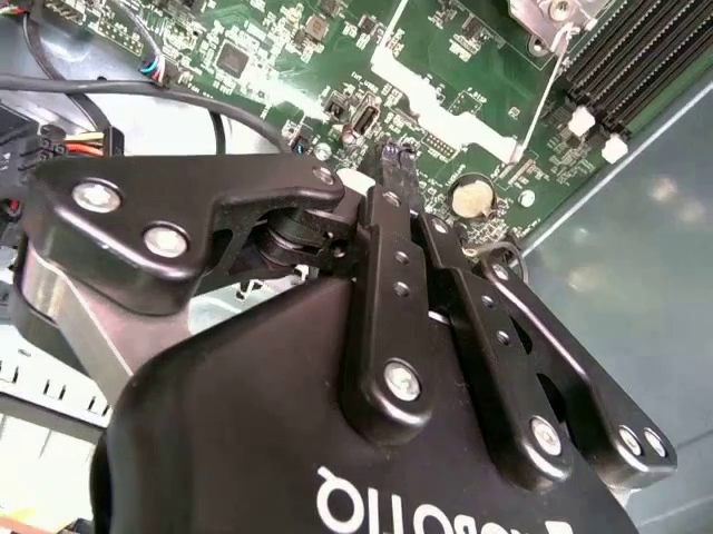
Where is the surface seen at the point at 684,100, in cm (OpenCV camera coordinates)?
(13.8, -6.9, 18.2)

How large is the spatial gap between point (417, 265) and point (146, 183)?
0.194 ft

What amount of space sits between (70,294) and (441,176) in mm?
179

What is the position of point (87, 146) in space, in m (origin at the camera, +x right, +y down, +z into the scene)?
(-0.105, -0.047, 0.172)

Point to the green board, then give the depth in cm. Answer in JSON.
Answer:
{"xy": [280, 57], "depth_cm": 18.8}

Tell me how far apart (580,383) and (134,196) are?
0.103 meters

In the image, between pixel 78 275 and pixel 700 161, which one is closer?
pixel 78 275

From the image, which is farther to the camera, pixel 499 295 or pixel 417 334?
pixel 499 295

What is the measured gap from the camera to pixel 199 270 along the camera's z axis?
7.5 cm

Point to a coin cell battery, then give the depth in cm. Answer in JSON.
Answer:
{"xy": [470, 199], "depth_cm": 21.9}

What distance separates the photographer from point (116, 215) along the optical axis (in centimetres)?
7.2

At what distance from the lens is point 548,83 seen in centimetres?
18.6

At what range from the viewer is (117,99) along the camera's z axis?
0.214 metres

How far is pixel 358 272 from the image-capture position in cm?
9.8

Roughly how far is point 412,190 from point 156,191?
9.0 cm

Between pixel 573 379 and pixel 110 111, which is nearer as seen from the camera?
pixel 573 379

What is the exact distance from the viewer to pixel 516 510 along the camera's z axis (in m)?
0.068

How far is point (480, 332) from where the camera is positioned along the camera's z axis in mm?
91

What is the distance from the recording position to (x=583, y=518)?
7.3 cm
